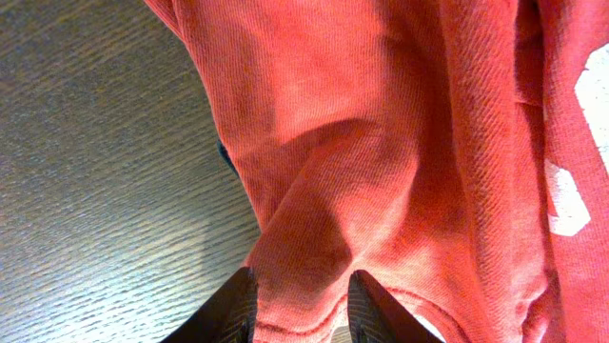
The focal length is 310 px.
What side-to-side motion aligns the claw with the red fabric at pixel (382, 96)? Estimate: 2.2 cm right.
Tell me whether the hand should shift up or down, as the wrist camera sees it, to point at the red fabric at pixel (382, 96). Head up to aim at the red fabric at pixel (382, 96).
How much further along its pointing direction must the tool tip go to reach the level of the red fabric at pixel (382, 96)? About 1.5 cm along the axis.
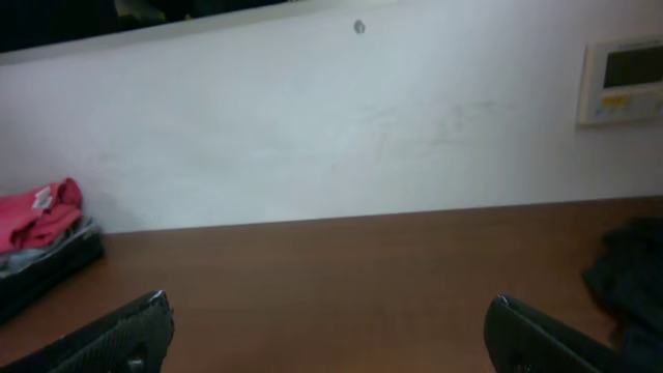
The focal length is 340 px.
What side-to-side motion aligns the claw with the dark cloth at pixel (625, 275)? Estimate: 32.3 cm right.
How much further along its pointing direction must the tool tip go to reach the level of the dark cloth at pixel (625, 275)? About 22.1 cm along the axis.
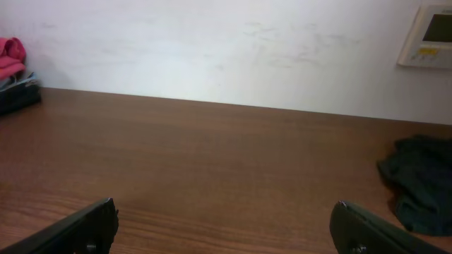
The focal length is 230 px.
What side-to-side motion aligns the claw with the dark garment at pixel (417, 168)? Estimate: 30.5 cm right.
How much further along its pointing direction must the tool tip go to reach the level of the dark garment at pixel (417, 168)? About 23.0 cm along the axis.
